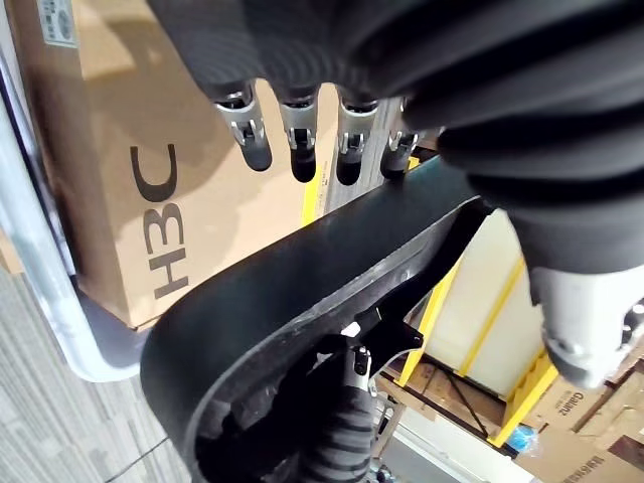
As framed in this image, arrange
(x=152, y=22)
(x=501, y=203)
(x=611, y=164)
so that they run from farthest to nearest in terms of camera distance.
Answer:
(x=152, y=22), (x=501, y=203), (x=611, y=164)

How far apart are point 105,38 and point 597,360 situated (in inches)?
11.82

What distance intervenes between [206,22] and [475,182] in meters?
0.069

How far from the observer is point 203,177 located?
11.90 inches

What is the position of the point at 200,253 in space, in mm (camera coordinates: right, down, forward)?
(-137, -8, 337)

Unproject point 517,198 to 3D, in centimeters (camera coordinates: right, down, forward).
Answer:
(4.0, -1.3, 6.7)

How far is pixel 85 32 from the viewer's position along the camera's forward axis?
192mm

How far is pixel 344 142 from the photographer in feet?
0.460

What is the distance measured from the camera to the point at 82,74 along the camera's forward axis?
202 mm

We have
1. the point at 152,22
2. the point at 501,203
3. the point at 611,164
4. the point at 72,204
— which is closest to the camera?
the point at 611,164

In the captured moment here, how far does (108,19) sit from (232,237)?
0.697 feet

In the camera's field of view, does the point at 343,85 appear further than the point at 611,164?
Yes

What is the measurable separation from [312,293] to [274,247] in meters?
0.030

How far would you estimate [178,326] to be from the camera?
0.381 feet

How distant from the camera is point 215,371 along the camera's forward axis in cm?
10.4

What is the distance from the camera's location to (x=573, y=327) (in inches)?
3.20

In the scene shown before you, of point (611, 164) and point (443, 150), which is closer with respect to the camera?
point (611, 164)

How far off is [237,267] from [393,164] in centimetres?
8.6

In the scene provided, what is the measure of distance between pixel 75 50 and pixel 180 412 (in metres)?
0.230

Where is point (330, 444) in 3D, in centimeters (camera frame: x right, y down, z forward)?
(0.1, 13.0, 22.2)

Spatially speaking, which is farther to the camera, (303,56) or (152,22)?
(152,22)

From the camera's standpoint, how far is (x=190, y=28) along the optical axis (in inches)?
2.56

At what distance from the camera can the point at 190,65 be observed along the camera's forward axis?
77mm
